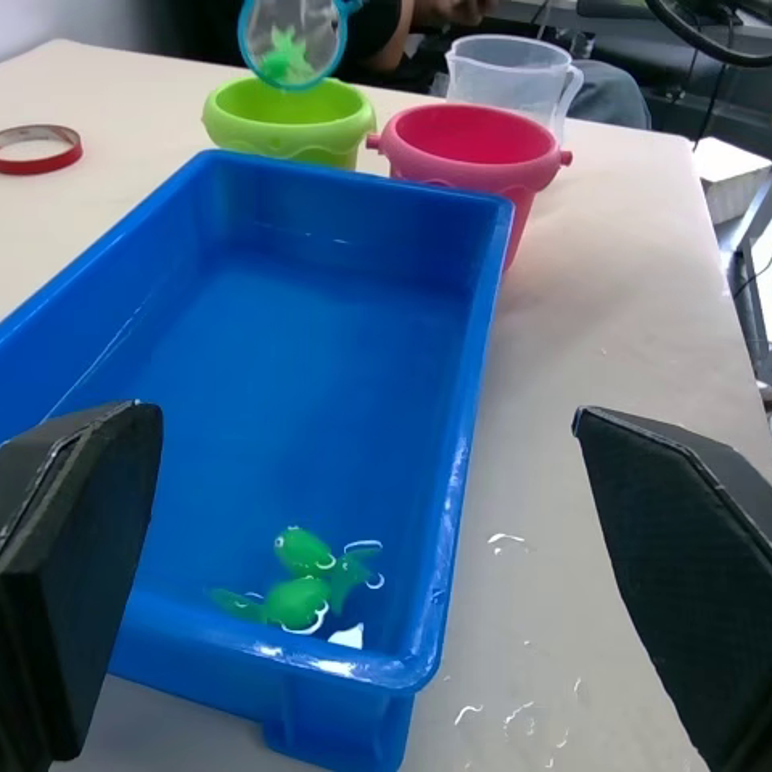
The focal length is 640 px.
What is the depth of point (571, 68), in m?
0.494
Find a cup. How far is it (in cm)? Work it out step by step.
Pixel: (526, 76)
Endpoints: (447, 52), (570, 99)
Size in the image = sqrt((570 - 447)^2 + (99 - 52)^2) = 132 px
Real size: about 10.7 cm
Distance = focal length * real size / size in the image = 640 * 10.7 / 132 = 51.9 cm
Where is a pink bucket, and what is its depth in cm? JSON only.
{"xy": [455, 145], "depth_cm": 46.8}
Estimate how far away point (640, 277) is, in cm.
47.1
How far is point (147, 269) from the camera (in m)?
0.347
